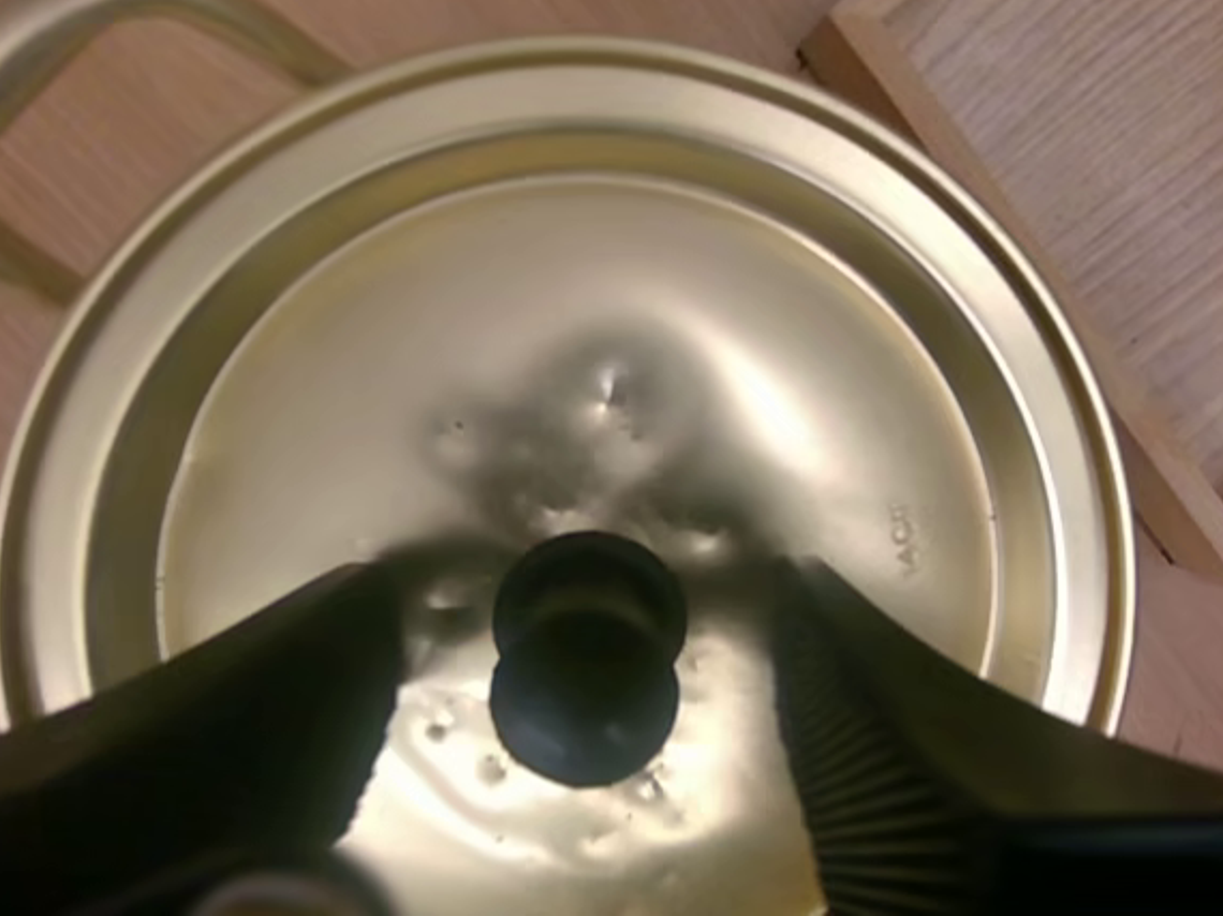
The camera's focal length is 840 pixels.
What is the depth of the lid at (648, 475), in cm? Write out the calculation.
True size ≈ 16.4 cm
Edge pixels: (8, 480), (1117, 473)
Size in the image = sqrt((1117 - 8)^2 + (480 - 473)^2) = 1109 px
Depth = focal length * true size / size in the image = 840 * 16.4 / 1109 = 12.4 cm
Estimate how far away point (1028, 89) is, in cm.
18.9
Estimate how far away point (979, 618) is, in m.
0.14
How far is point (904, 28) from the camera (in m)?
0.18
